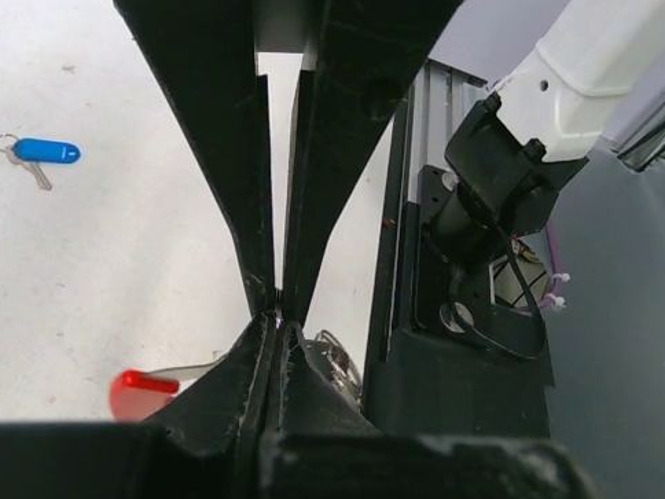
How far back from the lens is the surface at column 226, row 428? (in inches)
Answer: 2.9 inches
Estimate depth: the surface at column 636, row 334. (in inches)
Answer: 20.4 inches
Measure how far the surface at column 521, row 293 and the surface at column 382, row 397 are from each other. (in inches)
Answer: 7.2 inches
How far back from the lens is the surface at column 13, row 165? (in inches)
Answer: 15.9 inches
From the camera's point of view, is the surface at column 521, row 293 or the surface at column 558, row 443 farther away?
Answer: The surface at column 521, row 293
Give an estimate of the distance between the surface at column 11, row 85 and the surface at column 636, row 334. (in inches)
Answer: 23.9 inches
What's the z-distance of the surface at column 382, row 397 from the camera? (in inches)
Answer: 15.4 inches
